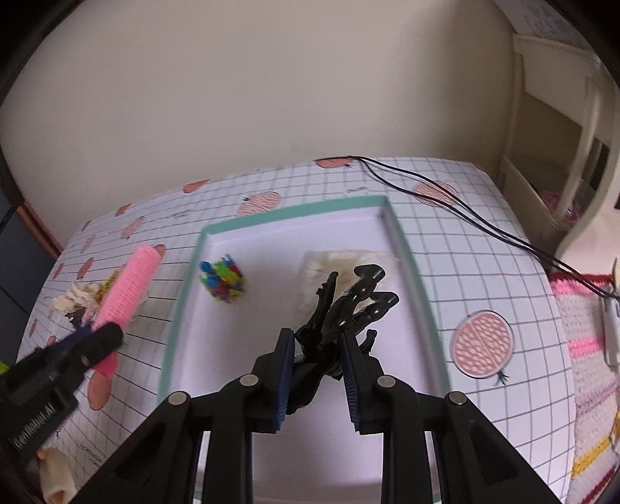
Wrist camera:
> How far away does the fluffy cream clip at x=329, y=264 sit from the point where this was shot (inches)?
8.3 in
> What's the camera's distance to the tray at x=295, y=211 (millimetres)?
273 mm
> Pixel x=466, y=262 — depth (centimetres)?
21.7 cm
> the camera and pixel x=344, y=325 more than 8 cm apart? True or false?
true
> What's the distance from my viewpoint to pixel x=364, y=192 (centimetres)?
31.3 cm
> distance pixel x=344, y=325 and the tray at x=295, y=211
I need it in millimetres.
181 mm
